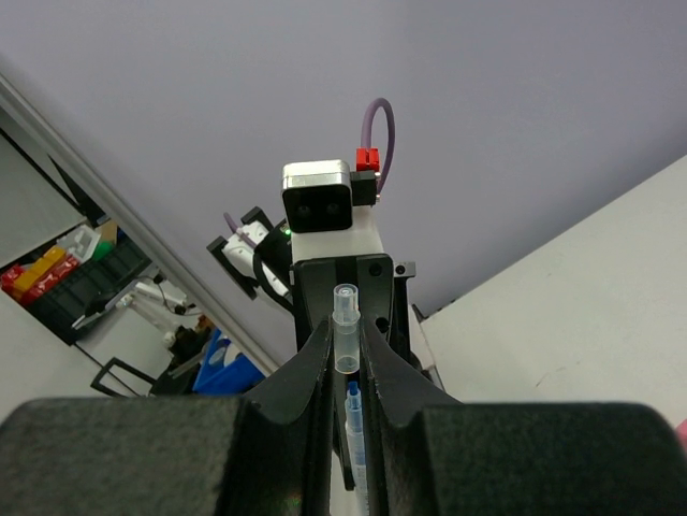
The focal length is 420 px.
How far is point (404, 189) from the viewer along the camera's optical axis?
0.747 meters

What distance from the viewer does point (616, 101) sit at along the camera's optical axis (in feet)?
2.326

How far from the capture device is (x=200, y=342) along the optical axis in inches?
58.55

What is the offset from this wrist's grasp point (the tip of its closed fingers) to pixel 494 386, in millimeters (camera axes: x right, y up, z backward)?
(195, -148, -423)

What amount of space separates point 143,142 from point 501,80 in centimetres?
59.6

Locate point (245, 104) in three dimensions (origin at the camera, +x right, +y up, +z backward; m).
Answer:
(-0.172, 0.256, -0.676)

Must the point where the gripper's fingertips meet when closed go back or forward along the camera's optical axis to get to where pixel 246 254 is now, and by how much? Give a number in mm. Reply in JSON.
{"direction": "forward", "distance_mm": 398}

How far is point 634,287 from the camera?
55.7cm

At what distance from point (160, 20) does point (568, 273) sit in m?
0.729

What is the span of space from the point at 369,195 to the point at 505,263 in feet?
2.033

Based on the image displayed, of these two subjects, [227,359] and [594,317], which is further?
[227,359]

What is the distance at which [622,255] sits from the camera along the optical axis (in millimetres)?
615

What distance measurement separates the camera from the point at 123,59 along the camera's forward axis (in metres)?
0.640

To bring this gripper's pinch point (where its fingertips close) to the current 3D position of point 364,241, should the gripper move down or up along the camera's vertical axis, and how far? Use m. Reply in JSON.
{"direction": "up", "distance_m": 0.033}

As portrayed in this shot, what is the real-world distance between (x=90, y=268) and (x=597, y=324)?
309.6 centimetres

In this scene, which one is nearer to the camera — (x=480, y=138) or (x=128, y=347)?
(x=480, y=138)

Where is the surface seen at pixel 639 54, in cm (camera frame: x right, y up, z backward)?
(46.9, 34.3, -68.2)

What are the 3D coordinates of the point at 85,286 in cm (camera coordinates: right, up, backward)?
(-173.1, -14.2, -271.5)

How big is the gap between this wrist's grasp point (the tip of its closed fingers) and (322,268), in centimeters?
10.7

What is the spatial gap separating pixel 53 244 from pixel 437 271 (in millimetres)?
3143

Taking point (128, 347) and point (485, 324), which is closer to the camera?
point (485, 324)

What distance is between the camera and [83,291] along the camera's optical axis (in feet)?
8.791

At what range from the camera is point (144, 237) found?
73.0 centimetres

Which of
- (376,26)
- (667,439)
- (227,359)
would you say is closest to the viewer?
(667,439)

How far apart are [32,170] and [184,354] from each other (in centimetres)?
288.5

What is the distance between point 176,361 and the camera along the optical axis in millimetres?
1503

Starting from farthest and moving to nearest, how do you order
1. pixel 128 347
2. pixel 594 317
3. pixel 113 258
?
pixel 113 258, pixel 128 347, pixel 594 317
